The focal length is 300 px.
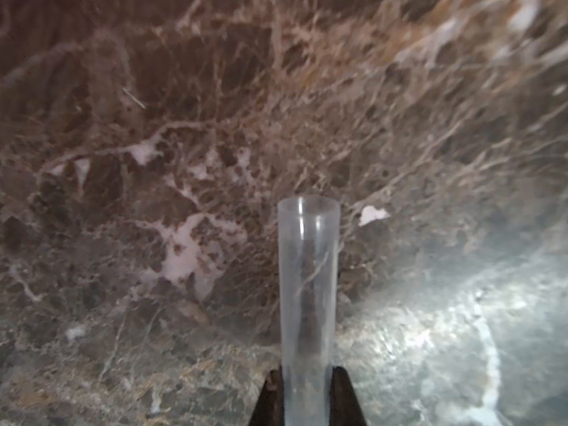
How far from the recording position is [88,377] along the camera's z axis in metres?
0.124

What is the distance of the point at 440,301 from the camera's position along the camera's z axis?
96 mm

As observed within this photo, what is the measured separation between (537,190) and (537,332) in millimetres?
45

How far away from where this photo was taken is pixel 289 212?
9.4 cm

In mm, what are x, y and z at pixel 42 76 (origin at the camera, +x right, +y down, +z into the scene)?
(-76, -40, 99)

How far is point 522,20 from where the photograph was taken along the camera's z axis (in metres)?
0.076

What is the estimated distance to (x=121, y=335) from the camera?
11.7cm

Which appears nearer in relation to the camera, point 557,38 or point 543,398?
point 557,38

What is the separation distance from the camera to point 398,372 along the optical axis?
4.08 inches

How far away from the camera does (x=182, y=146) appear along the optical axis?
0.319 feet

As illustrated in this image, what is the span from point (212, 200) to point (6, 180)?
74mm

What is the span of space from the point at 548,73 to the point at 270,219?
0.089 meters

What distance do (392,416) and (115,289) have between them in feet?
0.365

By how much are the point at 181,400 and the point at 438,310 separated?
10.2cm

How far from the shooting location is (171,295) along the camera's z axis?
110mm

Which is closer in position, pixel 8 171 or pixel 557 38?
pixel 557 38

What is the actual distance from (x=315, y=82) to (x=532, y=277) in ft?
0.292

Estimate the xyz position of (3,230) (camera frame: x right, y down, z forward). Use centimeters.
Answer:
(-10.1, 0.6, 11.4)

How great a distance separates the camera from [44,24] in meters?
0.095

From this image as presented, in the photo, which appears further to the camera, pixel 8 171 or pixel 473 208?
pixel 8 171

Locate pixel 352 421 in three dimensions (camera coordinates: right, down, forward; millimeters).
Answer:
(17, 47, 70)
